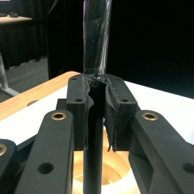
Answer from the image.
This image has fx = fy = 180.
Question: depth of the rod located at (96, 40)
Tell me briefly.
Answer: Close to 0.3 ft.

Question: What is the distance between the camera and the point at (41, 29)? Answer in a sentence.
Answer: The depth is 8.1 ft.

Question: If I'm looking through this camera, how far away is the point at (160, 136)? Tell me briefly.
Answer: About 0.2 ft.

Question: Which has the larger distance to the camera, the point at (140, 139) or the point at (16, 74)? Answer in a sentence.
Answer: It would be the point at (16, 74).

Question: hey which is further back, the point at (144, 53) or the point at (19, 59)
Answer in a sentence.
Answer: The point at (19, 59) is more distant.

